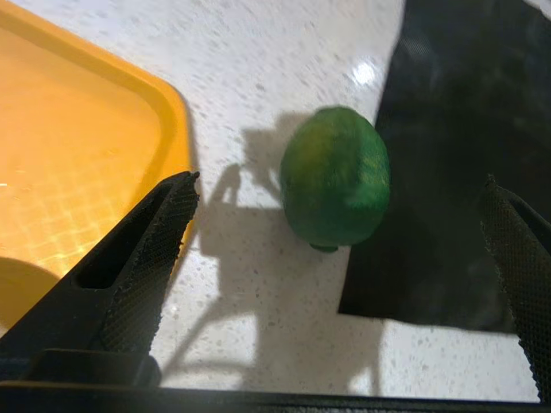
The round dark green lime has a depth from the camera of 19.4 centimeters.
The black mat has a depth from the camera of 29.2 centimeters.
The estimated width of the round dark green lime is 6.3 centimeters.
